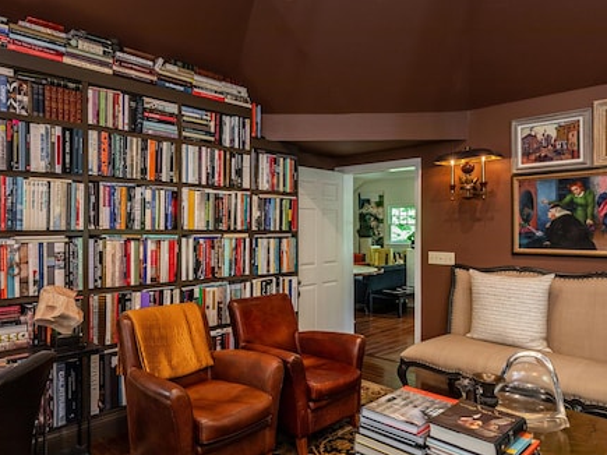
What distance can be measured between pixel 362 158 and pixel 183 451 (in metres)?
3.54

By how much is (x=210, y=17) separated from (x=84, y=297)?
2154 millimetres

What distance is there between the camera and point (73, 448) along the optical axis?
2504 mm

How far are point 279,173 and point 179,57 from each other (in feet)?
4.41

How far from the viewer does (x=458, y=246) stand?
4050 mm

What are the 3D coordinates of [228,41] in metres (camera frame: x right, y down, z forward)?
(-0.60, -1.46, 3.38)

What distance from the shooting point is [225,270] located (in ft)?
11.5

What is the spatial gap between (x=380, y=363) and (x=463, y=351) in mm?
1448

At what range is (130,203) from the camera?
289 cm

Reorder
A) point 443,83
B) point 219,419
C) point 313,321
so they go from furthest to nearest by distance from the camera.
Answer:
point 313,321, point 443,83, point 219,419

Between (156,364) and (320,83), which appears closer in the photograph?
(156,364)

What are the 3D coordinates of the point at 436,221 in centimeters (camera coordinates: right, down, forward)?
(121, -6, 418)

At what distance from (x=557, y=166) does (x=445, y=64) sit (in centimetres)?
116

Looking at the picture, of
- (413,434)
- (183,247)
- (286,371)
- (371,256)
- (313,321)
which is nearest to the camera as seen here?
(413,434)

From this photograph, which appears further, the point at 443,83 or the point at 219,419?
the point at 443,83

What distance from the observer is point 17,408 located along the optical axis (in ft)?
4.30

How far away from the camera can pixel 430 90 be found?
12.5 feet

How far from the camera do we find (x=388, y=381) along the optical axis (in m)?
4.03

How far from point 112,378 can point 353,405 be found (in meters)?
1.62

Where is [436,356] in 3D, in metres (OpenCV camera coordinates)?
(0.96, 0.95, 3.31)

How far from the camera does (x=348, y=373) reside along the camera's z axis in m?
2.87

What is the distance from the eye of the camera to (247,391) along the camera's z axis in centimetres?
241

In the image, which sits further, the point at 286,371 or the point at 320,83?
the point at 320,83
